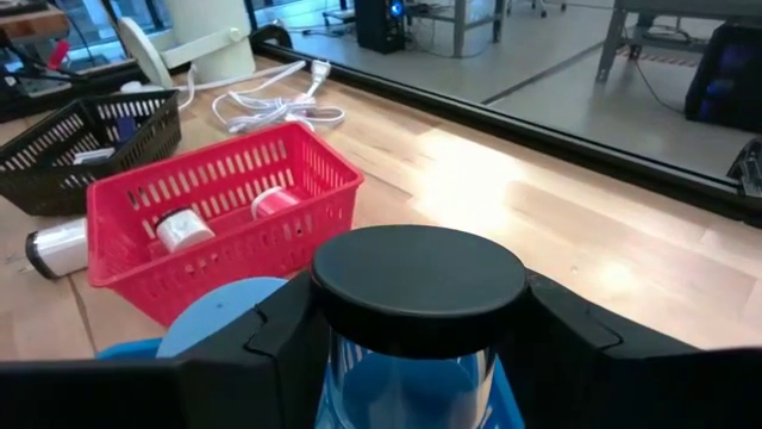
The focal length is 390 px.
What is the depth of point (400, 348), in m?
0.076
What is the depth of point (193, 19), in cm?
50.4
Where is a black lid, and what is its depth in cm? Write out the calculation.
Location: (419, 285)
Edges: (317, 291), (525, 291)
Size in pixels = 525 - 317 = 208 px
Physical size ≈ 4.4 cm
Depth = focal length · physical size / size in pixels = 390 · 4.4 / 208 = 8.3 cm
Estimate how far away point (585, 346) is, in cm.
6.2
